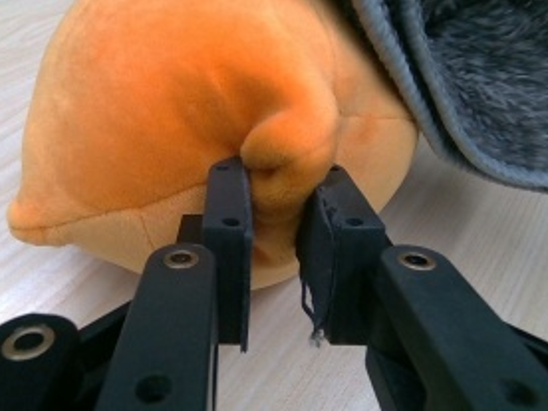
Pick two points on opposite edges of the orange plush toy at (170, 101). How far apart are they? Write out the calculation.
Actual span ≈ 10.5 cm
Endpoints: (43, 67), (407, 165)
Apparent span = √((407 − 43)² + (165 − 67)²) = 377 px
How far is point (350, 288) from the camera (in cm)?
7.8
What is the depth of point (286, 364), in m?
0.155
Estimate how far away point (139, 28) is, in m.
0.096
